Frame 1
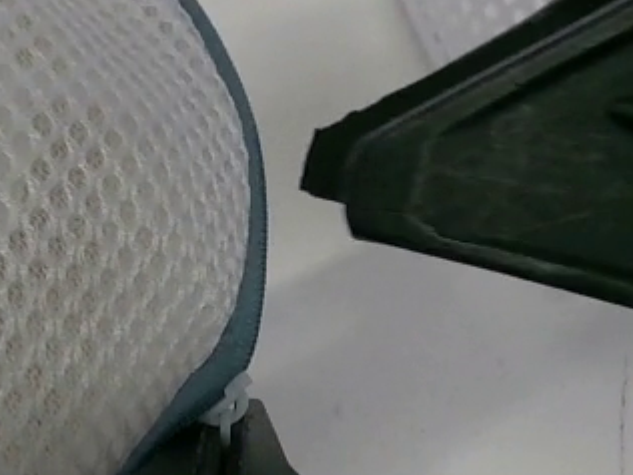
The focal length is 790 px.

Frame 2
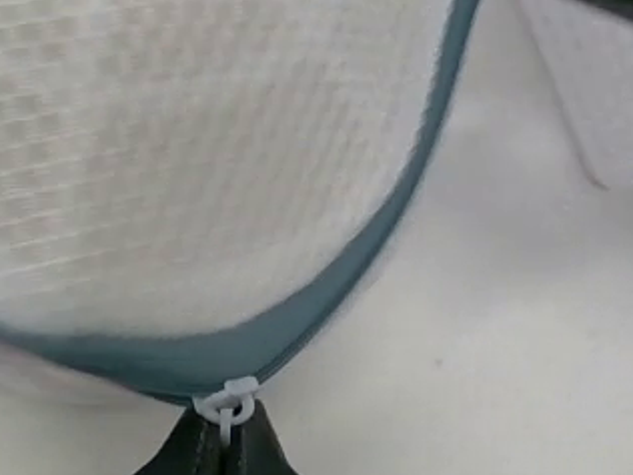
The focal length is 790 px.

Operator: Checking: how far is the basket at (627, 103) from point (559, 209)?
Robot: Close to 5.9 centimetres.
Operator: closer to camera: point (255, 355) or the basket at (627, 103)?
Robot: Point (255, 355) is nearer.
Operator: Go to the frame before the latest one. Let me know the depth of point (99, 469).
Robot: 10.1 centimetres, roughly.
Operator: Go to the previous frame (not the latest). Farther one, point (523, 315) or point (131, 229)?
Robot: Point (523, 315), I'd say.
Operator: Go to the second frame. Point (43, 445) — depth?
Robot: Somewhere near 24.3 centimetres.
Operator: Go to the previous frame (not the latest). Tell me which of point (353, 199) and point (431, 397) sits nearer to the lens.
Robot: I'd say point (353, 199).
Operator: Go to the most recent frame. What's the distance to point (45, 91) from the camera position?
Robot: Looks like 12.1 centimetres.
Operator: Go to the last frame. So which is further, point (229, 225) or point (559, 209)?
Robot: Point (559, 209), by depth.
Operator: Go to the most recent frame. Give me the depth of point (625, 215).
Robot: Its depth is about 43.2 centimetres.
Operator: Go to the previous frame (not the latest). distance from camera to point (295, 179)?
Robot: Point (295, 179) sits about 34.4 centimetres away.
